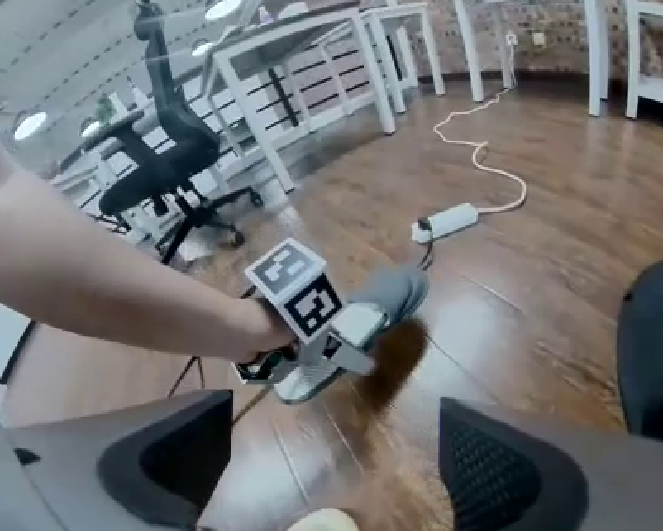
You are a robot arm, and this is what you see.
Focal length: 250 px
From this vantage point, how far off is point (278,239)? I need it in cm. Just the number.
109.3

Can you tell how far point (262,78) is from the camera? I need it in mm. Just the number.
2158

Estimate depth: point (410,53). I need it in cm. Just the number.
251.4

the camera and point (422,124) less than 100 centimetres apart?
No

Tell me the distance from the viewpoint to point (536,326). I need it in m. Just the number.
0.417

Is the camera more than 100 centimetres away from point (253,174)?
Yes

